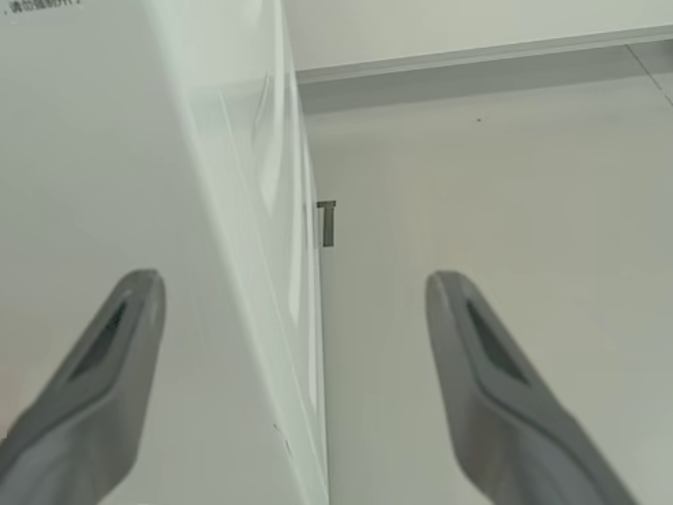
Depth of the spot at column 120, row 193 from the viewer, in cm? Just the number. 22.4
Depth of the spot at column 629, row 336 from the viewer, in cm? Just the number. 60.1
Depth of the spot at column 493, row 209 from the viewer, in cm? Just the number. 74.6
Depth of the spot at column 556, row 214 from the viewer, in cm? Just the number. 72.8
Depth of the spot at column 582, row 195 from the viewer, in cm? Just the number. 74.5
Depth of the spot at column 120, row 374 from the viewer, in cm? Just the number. 7.9
